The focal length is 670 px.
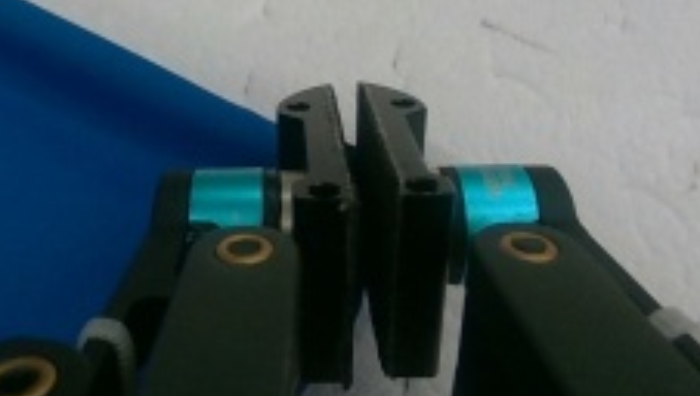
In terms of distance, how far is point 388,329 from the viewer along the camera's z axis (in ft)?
0.289

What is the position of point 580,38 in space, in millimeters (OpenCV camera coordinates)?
(44, -31, 134)

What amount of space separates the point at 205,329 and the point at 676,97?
0.105m

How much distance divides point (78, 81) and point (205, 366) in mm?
83

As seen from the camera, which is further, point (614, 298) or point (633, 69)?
point (633, 69)

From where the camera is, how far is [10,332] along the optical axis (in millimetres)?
102

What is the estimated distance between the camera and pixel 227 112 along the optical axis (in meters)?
0.108

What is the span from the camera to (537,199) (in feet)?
0.291

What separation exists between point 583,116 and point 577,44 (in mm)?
16

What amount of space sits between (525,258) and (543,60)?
0.225 ft

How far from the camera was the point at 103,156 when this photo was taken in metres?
0.117

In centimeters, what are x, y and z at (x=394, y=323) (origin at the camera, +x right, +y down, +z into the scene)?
(0.5, 1.6, 8.7)

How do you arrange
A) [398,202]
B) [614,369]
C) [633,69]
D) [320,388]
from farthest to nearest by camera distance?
1. [633,69]
2. [320,388]
3. [398,202]
4. [614,369]

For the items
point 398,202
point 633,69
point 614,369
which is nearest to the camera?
point 614,369

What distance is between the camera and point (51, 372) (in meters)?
0.058

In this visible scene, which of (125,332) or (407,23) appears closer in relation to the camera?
(125,332)

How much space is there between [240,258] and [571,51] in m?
0.088

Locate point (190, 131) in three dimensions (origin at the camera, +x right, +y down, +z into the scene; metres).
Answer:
(-0.026, -0.011, 0.107)

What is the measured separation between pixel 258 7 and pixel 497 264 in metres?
0.083

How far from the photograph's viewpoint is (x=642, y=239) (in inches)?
4.65

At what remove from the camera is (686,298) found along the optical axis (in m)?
0.115

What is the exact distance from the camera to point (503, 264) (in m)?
0.074

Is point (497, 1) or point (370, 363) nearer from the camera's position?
point (370, 363)
